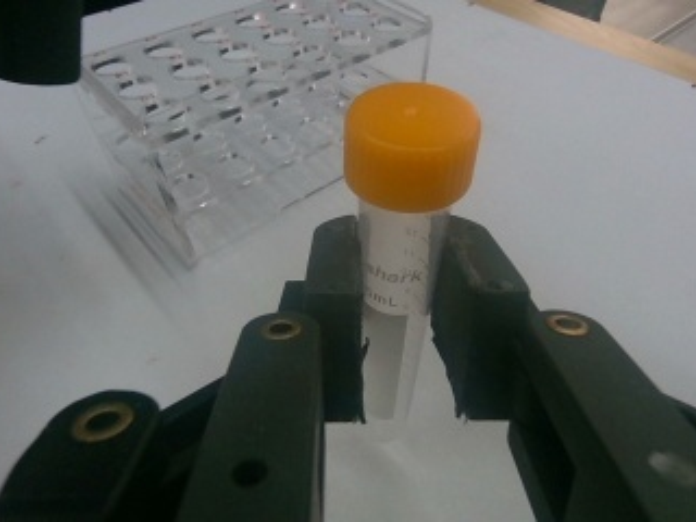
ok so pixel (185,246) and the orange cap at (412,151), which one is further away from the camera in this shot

pixel (185,246)

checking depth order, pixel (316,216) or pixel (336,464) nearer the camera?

pixel (336,464)

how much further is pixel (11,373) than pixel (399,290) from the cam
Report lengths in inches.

4.1

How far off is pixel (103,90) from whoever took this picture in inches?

7.6

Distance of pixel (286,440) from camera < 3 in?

Yes

